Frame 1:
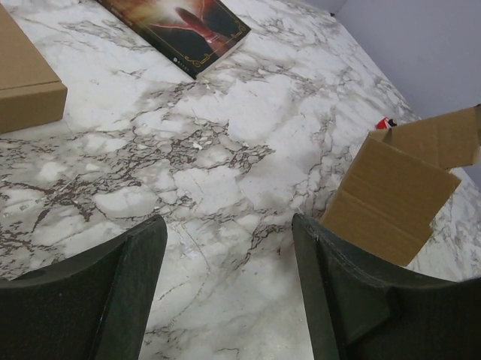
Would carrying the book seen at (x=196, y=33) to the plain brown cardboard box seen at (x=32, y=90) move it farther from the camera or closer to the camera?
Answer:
Closer.
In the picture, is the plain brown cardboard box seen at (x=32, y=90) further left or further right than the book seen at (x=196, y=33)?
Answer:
Left.
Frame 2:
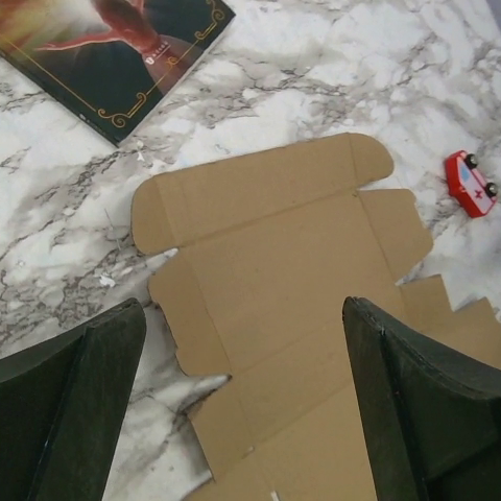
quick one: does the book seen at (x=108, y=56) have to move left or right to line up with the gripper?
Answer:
Right.
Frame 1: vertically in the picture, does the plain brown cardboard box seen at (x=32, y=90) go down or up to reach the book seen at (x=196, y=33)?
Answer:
Up.
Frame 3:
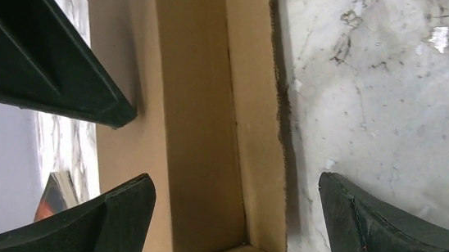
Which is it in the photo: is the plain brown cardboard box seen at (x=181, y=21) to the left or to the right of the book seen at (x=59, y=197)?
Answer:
Right.
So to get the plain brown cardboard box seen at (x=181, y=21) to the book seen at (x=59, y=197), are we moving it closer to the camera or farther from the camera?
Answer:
Farther.
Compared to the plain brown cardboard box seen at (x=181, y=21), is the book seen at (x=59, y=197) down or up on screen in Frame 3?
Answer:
Down.
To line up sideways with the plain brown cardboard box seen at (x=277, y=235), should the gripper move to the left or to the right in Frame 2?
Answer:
Right.
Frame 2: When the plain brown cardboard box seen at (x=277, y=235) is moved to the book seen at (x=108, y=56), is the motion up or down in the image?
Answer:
Up.
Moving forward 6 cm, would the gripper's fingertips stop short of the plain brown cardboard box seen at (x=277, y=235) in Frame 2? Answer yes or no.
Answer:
Yes.
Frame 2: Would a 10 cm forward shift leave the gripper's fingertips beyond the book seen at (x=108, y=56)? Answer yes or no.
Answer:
No.
